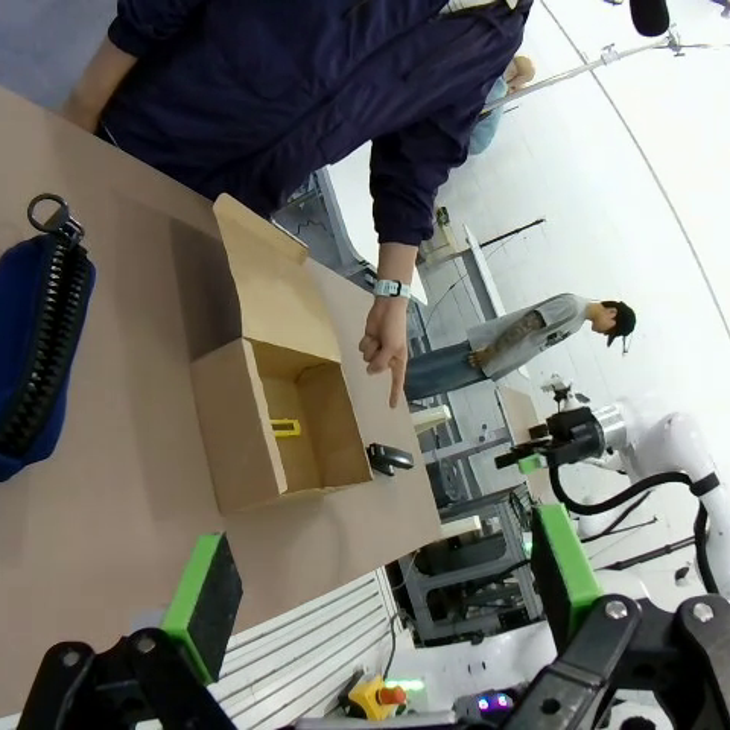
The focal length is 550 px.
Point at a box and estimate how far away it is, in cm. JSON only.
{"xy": [242, 388], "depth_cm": 59.8}
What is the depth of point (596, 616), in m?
0.093
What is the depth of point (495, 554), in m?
2.604
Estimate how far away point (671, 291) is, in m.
3.614
